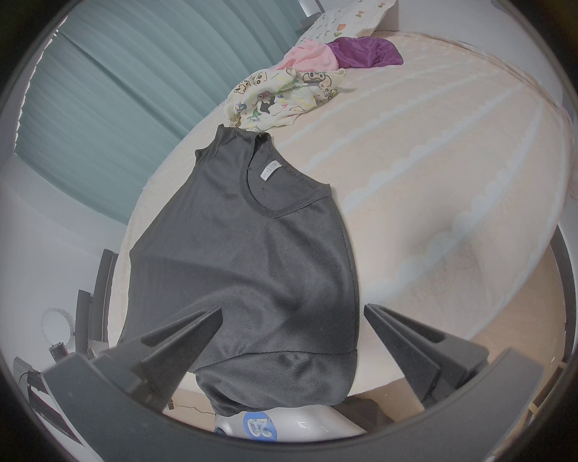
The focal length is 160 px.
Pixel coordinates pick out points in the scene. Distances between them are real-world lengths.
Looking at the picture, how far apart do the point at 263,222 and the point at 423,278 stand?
153 millimetres

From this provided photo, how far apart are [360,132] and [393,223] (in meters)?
0.13

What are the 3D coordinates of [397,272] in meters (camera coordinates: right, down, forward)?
(0.078, 0.030, 0.095)

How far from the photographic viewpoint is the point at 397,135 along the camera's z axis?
137 mm

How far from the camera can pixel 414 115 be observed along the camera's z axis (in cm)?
13.5

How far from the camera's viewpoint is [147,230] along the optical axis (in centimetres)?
40.5

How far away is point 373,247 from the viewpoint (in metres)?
0.11

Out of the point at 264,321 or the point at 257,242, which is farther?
the point at 257,242

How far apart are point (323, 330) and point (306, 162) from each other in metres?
0.18

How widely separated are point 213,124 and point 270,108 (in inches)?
19.62

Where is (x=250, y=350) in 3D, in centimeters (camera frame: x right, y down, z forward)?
(-3.5, 10.9, 11.9)

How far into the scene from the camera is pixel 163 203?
1.430 ft

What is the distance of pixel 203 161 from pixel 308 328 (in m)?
0.42

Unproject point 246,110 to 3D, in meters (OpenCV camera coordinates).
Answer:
(-0.101, -0.288, 0.308)

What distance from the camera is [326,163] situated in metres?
0.17

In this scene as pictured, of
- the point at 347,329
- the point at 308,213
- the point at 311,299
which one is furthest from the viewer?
the point at 308,213

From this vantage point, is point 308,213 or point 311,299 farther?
point 308,213

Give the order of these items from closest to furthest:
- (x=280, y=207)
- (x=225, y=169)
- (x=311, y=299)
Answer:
(x=311, y=299)
(x=280, y=207)
(x=225, y=169)

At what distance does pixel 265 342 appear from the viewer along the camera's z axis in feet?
0.38

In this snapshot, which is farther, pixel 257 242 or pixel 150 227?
pixel 150 227

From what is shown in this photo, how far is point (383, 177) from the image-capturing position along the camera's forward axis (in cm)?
12.8

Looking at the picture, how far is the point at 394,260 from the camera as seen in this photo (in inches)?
3.91

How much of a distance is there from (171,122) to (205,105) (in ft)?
1.20
